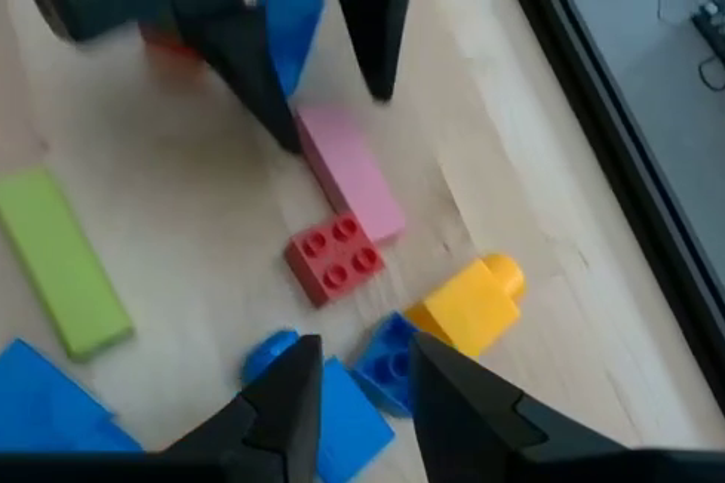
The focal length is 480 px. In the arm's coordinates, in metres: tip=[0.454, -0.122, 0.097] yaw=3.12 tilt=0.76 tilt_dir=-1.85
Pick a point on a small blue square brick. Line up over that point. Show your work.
Small blue square brick: pixel (358, 434)
Where the gripper would land: (283, 397)
Error right in the image ≈ 0.022 m
Error up in the image ≈ -0.015 m
Image right, in the arm's axes = (cos(yaw), sin(yaw)) = (cos(3.12), sin(3.12)) = (-1.000, 0.022)
Image up, in the arm's axes = (-sin(yaw), cos(yaw)) = (-0.022, -1.000)
Move = error right × image right + error up × image up = 0.022 × (-1.000, 0.022) + (-0.015) × (-0.022, -1.000) = (-0.022, 0.015) m
New position = tip + move = (0.454, -0.122) + (-0.022, 0.015) = (0.432, -0.107) m
Distance to move = √((-0.022)² + 0.015²) = 0.027 m
Lined up before the move (within 0.02 m)? 0.027 ≥ 0.02, so no
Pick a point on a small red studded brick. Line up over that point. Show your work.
Small red studded brick: pixel (334, 260)
Where the gripper would land: (283, 397)
Error right in the image ≈ 0.016 m
Error up in the image ≈ 0.055 m
Image right, in the arm's axes = (cos(yaw), sin(yaw)) = (cos(3.12), sin(3.12)) = (-1.000, 0.022)
Image up, in the arm's axes = (-sin(yaw), cos(yaw)) = (-0.022, -1.000)
Move = error right × image right + error up × image up = 0.016 × (-1.000, 0.022) + 0.055 × (-0.022, -1.000) = (-0.017, -0.055) m
New position = tip + move = (0.454, -0.122) + (-0.017, -0.055) = (0.437, -0.177) m
Distance to move = √((-0.017)² + (-0.055)²) = 0.058 m
Lined up before the move (within 0.02 m)? 0.058 ≥ 0.02, so no
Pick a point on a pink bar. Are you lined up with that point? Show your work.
Pink bar: pixel (340, 157)
Where the gripper would land: (283, 397)
Error right in the image ≈ 0.020 m
Error up in the image ≈ 0.107 m
Image right, in the arm's axes = (cos(yaw), sin(yaw)) = (cos(3.12), sin(3.12)) = (-1.000, 0.022)
Image up, in the arm's axes = (-sin(yaw), cos(yaw)) = (-0.022, -1.000)
Move = error right × image right + error up × image up = 0.020 × (-1.000, 0.022) + 0.107 × (-0.022, -1.000) = (-0.022, -0.107) m
New position = tip + move = (0.454, -0.122) + (-0.022, -0.107) = (0.432, -0.229) m
Distance to move = √((-0.022)² + (-0.107)²) = 0.109 m
Lined up (within 0.02 m)? 0.109 ≥ 0.02, so no
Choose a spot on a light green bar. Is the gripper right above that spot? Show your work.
Light green bar: pixel (31, 206)
Where the gripper would land: (283, 397)
Error right in the image ≈ -0.102 m
Error up in the image ≈ 0.064 m
Image right, in the arm's axes = (cos(yaw), sin(yaw)) = (cos(3.12), sin(3.12)) = (-1.000, 0.022)
Image up, in the arm's axes = (-sin(yaw), cos(yaw)) = (-0.022, -1.000)
Move = error right × image right + error up × image up = -0.102 × (-1.000, 0.022) + 0.064 × (-0.022, -1.000) = (0.101, -0.066) m
New position = tip + move = (0.454, -0.122) + (0.101, -0.066) = (0.555, -0.188) m
Distance to move = √(0.101² + (-0.066)²) = 0.121 m
Lined up (within 0.02 m)? 0.121 ≥ 0.02, so no
